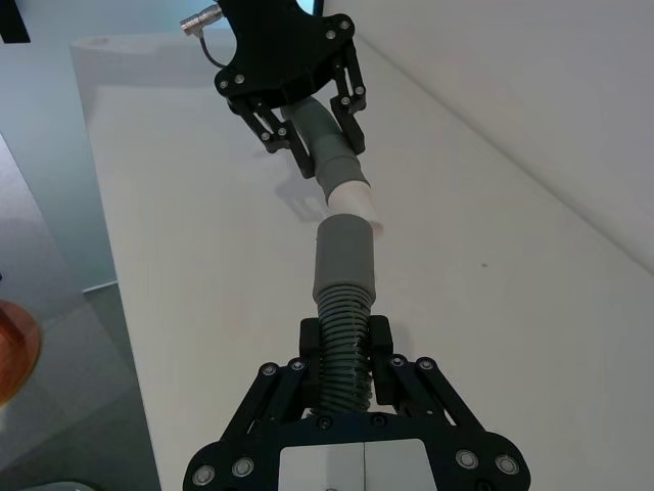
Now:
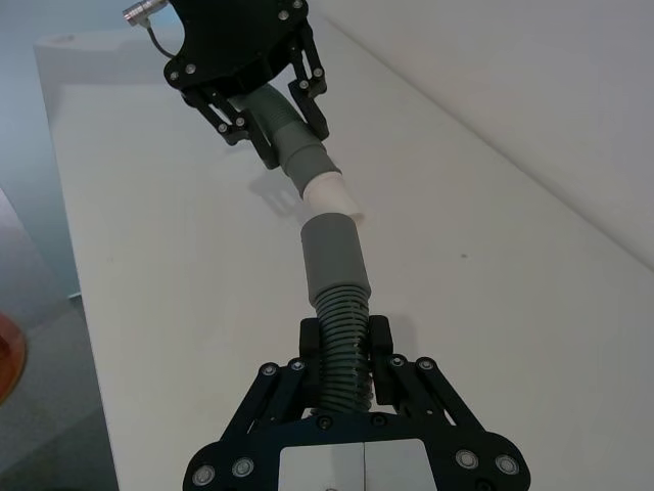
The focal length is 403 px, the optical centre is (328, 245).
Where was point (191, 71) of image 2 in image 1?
[240, 81]
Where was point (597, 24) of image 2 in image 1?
[620, 45]
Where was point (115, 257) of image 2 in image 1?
[150, 252]
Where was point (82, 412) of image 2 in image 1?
[92, 405]
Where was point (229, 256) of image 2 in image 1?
[257, 255]
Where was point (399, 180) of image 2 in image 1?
[420, 189]
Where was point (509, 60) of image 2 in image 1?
[531, 77]
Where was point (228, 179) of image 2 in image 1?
[256, 182]
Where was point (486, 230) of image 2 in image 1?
[505, 241]
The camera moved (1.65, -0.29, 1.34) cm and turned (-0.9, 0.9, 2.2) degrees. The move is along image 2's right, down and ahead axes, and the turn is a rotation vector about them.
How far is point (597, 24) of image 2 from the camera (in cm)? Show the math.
Match in image 1: (620, 45)
Lens distortion: small
Without the rotation = (620, 45) rotated by (0.9, -0.9, -2.2) degrees = (605, 28)
Parallax in x = 605 - 597 = 8 px, too small to triangulate
Estimated depth ≈ 36.5 cm
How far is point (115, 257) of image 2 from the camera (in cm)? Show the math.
Match in image 1: (150, 252)
Lens distortion: small
Without the rotation = (150, 252) rotated by (0.9, -0.9, -2.2) degrees = (143, 253)
Parallax in x = 143 - 115 = 28 px
Pixels from centre = 143 - 328 = -185 px
Depth = (focal length × move right - pixels from centre × move ahead) / parallax = (403 × 1.65 - (-185) × 1.34) / 28 = (664.95 - (-247.9)) / 28 = 912.85 / 28 = 32.6 cm
